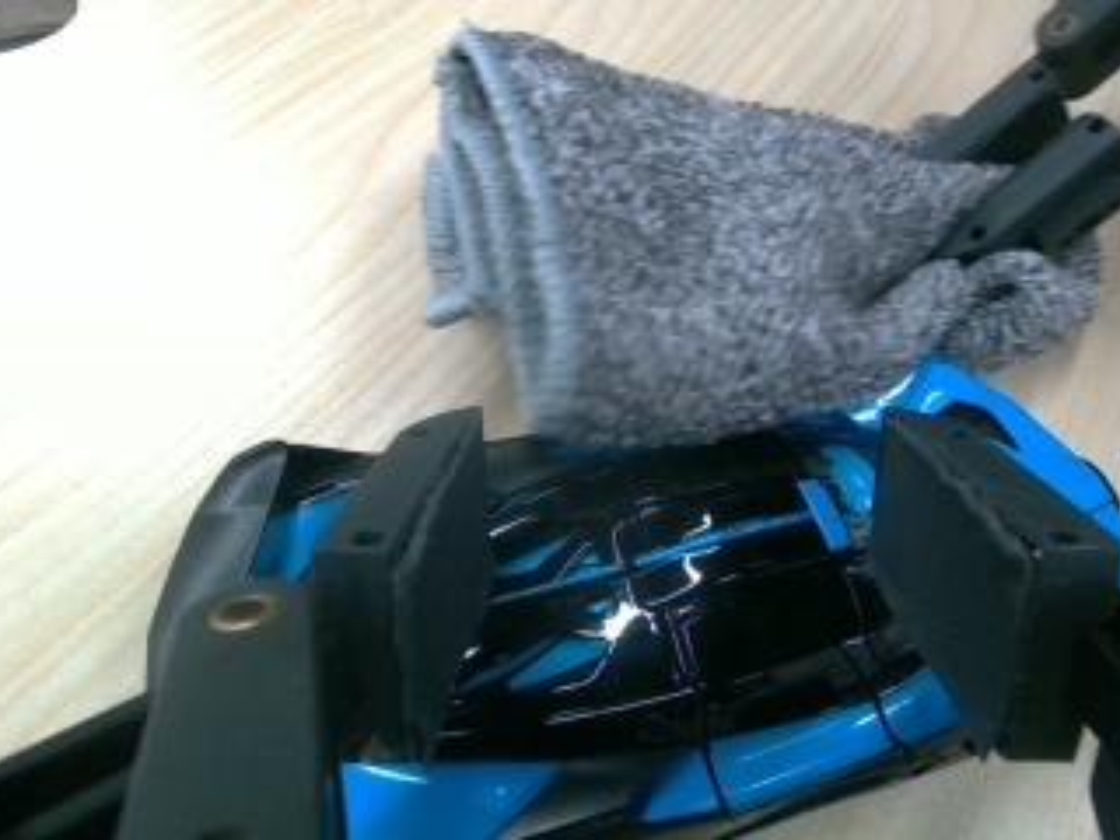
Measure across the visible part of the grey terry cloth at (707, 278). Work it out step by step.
Real span ≈ 11.9 cm
Edge pixels: (424, 205), (1013, 358)
Apparent span = sqrt((1013 - 424)^2 + (358 - 205)^2) = 609 px
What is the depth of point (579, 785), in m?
0.090
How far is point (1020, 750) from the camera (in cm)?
6.7
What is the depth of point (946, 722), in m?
0.096
